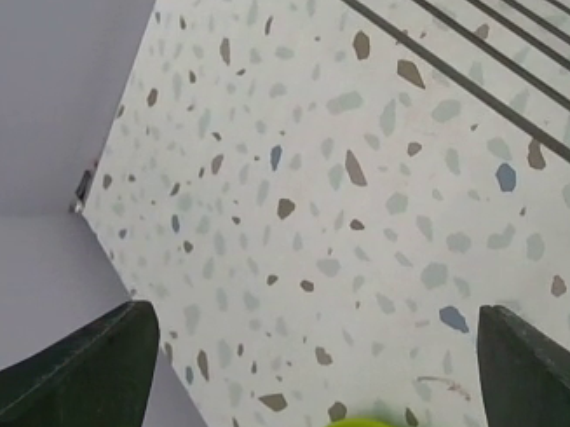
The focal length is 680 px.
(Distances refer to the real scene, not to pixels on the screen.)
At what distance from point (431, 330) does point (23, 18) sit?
441 mm

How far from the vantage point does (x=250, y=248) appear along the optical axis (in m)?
0.53

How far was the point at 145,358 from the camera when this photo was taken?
0.14 metres

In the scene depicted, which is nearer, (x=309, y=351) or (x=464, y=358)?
(x=464, y=358)

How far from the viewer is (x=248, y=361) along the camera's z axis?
1.765 ft

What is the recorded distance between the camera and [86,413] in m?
0.11

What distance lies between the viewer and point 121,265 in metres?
0.68

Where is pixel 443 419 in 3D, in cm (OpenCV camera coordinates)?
(9.5, 12.3, 39.9)

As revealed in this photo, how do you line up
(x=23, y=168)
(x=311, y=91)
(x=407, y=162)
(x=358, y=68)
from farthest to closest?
(x=23, y=168) → (x=311, y=91) → (x=358, y=68) → (x=407, y=162)

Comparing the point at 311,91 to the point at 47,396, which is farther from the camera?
the point at 311,91

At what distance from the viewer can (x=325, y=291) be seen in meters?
0.47

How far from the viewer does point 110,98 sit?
0.69 metres

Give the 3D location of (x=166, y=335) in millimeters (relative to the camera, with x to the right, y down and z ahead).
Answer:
(-105, 110, 626)

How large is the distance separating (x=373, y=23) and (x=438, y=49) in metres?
0.06

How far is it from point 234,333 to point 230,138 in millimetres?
155

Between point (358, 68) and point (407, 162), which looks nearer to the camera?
point (407, 162)

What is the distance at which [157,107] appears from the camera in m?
0.62

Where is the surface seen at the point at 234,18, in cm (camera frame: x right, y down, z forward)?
(-3.9, -15.2, 53.2)

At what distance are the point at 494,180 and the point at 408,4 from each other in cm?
12.2

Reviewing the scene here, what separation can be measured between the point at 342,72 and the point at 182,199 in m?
0.21

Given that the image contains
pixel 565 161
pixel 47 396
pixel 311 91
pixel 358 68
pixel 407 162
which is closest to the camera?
pixel 47 396

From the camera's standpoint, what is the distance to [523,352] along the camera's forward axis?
0.356 ft

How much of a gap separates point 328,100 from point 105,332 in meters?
0.35
